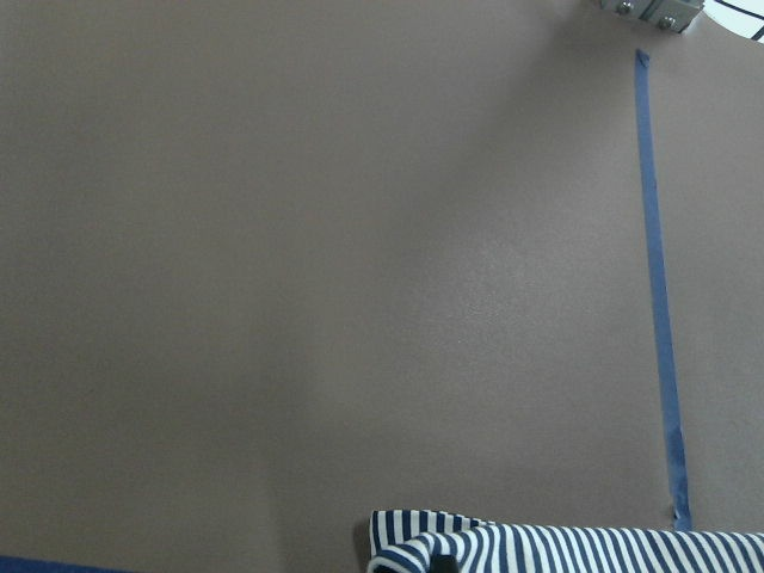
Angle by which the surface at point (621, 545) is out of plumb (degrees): 57 degrees
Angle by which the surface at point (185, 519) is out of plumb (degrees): 90 degrees
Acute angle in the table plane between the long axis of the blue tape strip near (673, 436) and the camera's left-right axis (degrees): 83 degrees
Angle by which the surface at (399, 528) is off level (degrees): 7 degrees
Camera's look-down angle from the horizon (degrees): 64 degrees
